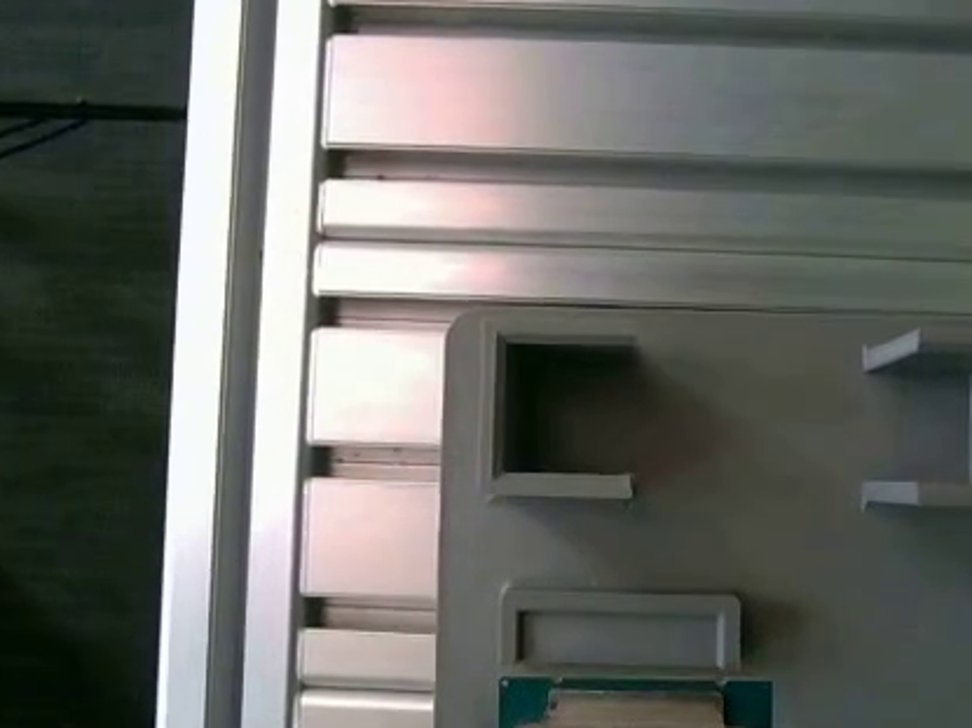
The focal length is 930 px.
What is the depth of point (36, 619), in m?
1.10
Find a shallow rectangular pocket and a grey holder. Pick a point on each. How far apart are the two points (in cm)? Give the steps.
Shallow rectangular pocket: pixel (624, 630), depth ~ 22.7 cm
Grey holder: pixel (886, 630), depth ~ 23.5 cm
Difference in the image plane ~ 6.7 cm
Depth difference = 23.5 - 22.7 = 0.8 cm
Straight-line distance = sqrt(difference in the image plane**2 + depth difference**2) = sqrt(6.7**2 + 0.8**2) = 6.7 cm
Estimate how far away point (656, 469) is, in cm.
23.8
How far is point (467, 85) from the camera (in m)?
0.25
